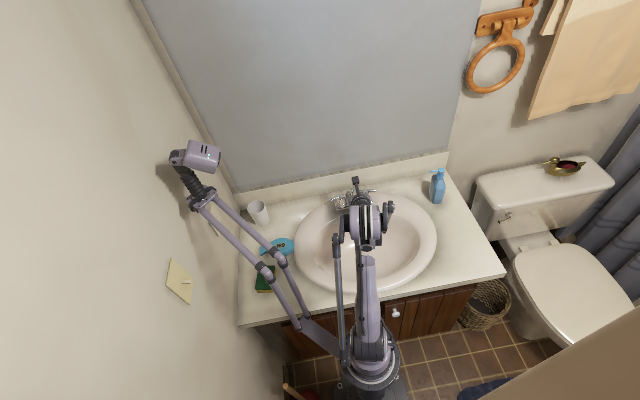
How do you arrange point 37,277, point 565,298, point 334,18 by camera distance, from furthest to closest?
point 565,298, point 334,18, point 37,277

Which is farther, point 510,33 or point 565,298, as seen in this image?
point 565,298

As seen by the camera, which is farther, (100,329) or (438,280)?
(438,280)

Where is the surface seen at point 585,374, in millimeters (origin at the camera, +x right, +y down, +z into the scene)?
(37, 25, 44)

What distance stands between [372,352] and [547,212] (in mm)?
1220

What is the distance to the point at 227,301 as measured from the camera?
3.402 ft

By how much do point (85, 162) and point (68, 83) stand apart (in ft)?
0.44

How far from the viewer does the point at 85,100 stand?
551 millimetres

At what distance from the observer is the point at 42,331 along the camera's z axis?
391 mm

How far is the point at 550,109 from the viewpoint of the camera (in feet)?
3.67

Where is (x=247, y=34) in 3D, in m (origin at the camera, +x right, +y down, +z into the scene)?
(-0.203, -0.464, 0.872)

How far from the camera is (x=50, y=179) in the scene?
0.45m

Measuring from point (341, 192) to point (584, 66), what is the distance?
0.94 metres

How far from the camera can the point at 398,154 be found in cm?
130.5

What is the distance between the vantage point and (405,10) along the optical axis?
34.82 inches

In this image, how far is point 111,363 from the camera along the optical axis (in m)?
0.49

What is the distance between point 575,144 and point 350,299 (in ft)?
4.18

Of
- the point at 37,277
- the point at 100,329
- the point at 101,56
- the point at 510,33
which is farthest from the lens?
the point at 510,33

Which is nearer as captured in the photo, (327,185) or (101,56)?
(101,56)

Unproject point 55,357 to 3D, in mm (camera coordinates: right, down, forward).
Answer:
(-341, 203, 401)

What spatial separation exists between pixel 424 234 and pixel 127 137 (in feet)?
3.28

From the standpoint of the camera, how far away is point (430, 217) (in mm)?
1233

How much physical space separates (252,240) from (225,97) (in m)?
0.58
